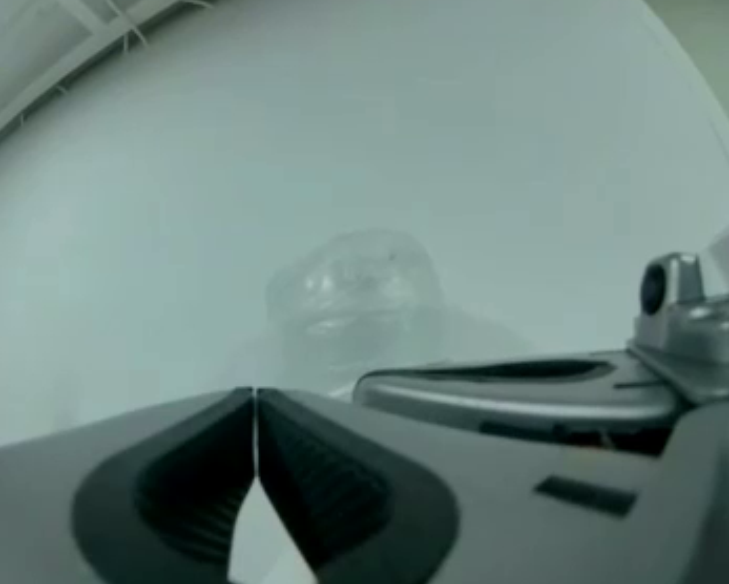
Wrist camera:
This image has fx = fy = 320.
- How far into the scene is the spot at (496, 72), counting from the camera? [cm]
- 73.9 cm or so.
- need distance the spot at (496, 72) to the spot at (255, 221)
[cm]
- About 76.4 cm.
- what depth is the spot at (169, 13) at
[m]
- I'd estimate 1.017 m.
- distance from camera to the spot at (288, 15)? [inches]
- It's 34.7 in away.
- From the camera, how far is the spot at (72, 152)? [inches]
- It's 38.2 in away.
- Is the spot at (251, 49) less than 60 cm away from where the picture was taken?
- no
